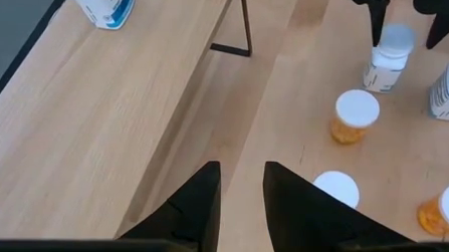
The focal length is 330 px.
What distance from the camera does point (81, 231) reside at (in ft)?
0.844

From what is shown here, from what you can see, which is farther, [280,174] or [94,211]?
[94,211]

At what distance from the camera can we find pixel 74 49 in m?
0.343

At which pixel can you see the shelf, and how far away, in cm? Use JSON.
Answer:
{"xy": [78, 131], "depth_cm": 29.9}

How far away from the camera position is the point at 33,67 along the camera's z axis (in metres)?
0.339

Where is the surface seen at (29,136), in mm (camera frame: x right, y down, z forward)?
(-187, 11, 303)

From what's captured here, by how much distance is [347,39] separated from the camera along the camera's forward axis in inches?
19.06

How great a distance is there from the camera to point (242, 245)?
0.380m

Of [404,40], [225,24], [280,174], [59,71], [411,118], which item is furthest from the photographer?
[225,24]

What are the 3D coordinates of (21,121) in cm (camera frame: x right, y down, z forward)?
(-20.0, -0.4, 31.1)

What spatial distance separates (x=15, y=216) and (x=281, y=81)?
357mm

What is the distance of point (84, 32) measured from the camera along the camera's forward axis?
1.156 ft

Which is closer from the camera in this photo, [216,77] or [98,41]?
[98,41]

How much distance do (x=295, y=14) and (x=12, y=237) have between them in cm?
47.0

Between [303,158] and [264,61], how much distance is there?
15.9 cm

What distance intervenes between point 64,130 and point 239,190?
215 millimetres

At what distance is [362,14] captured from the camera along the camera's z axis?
1.642ft

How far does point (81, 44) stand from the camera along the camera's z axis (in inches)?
13.59
